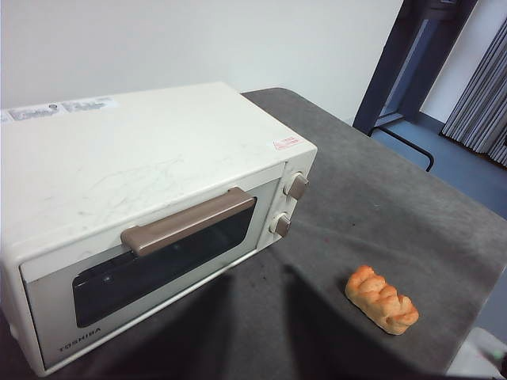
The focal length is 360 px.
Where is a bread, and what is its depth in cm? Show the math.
Position in the image: (390, 309)
Endpoints: (368, 315), (393, 287)
Size in pixels = √((393 − 368)² + (315 − 287)²) = 38 px
Physical size ≈ 5.6 cm
Distance = focal length × physical size / size in pixels = 360 × 5.6 / 38 = 53.1 cm
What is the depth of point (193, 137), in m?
0.42
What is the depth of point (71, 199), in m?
0.30
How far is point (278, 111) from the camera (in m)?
1.05
